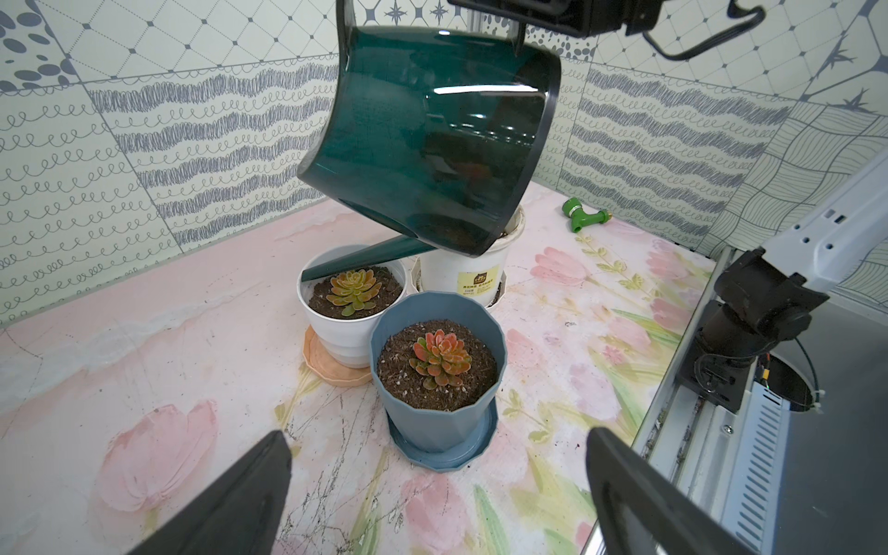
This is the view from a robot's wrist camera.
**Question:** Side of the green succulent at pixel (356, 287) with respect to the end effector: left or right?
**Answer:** From what I can see, left.

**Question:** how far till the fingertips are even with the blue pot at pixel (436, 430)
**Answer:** Approximately 0.129 m.

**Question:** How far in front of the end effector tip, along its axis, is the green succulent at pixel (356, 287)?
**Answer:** The green succulent at pixel (356, 287): 0.259 m.

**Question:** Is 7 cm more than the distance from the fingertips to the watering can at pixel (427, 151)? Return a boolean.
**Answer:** false

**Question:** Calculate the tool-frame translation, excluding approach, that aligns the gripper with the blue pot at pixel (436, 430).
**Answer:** The sideways and vertical offset from the gripper's axis to the blue pot at pixel (436, 430) is 0.002 m to the left and 0.162 m down.

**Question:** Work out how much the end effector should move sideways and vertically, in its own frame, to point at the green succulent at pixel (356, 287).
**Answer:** Go 0.097 m to the left and 0.097 m down.

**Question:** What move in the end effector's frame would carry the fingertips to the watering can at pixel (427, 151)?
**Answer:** Measured from the fingertips in the tool frame, the watering can at pixel (427, 151) lies 0.007 m to the left, 0.060 m up and 0.156 m forward.

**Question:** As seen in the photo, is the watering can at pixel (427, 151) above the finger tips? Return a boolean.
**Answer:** True.

